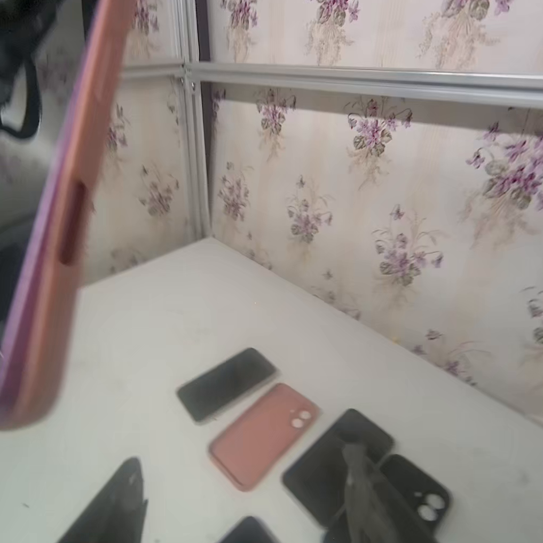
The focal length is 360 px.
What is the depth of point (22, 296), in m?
0.091
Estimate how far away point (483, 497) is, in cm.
40.5
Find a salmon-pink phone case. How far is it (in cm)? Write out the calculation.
Location: (260, 435)
Opposite edges: (224, 473), (302, 395)
Apparent size = sqrt((302 - 224)^2 + (473 - 395)^2) = 110 px
Real size: about 14.8 cm
Depth = focal length * real size / apparent size = 360 * 14.8 / 110 = 48.4 cm
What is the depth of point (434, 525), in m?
0.380
